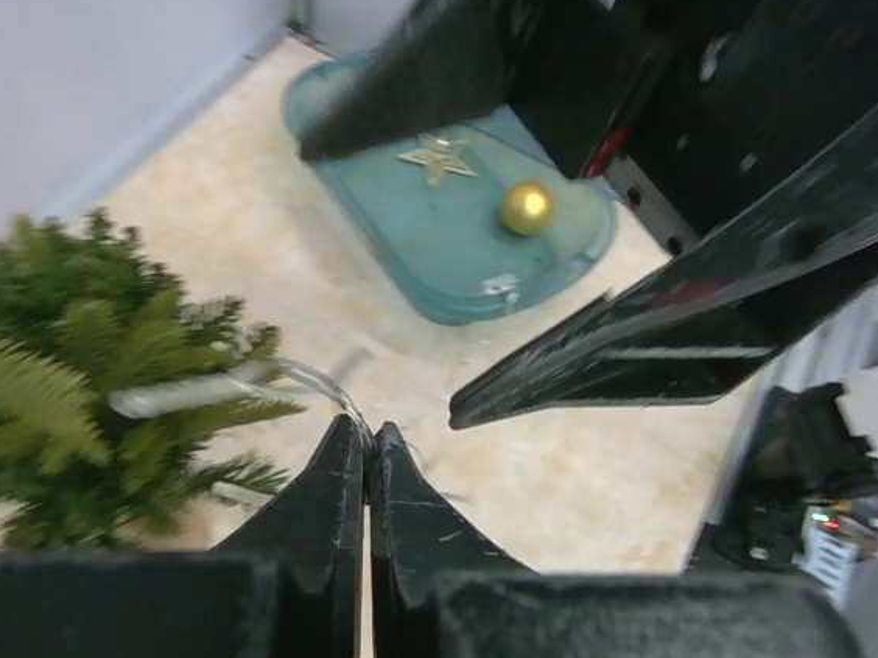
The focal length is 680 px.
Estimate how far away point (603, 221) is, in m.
0.690
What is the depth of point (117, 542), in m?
0.299
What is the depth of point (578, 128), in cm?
20.1
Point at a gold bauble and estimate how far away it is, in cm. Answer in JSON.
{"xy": [530, 203], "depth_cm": 73.2}
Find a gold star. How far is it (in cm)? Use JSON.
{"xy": [433, 156], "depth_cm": 81.7}
